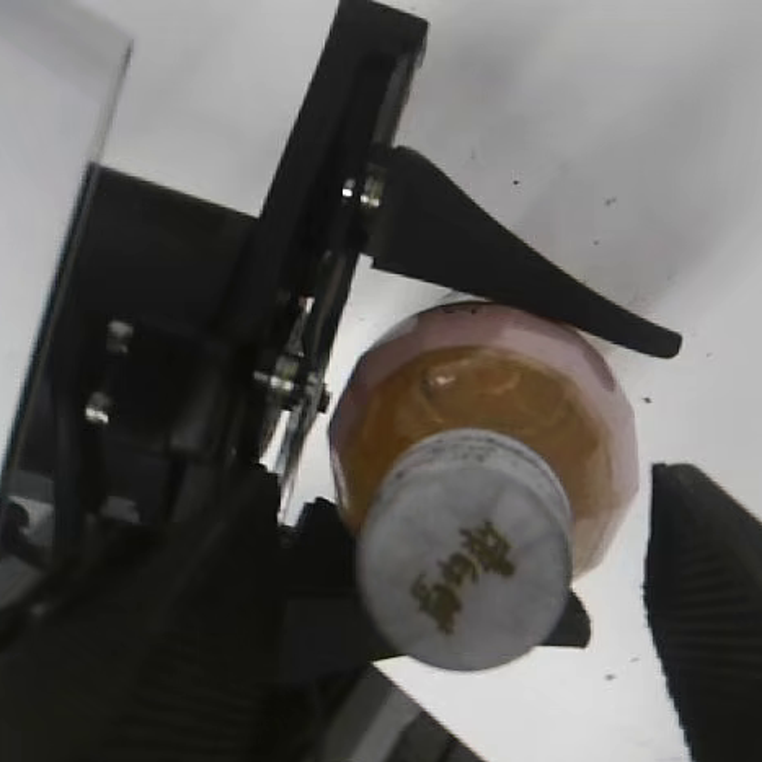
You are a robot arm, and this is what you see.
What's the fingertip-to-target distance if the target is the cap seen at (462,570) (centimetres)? about 1.9 centimeters
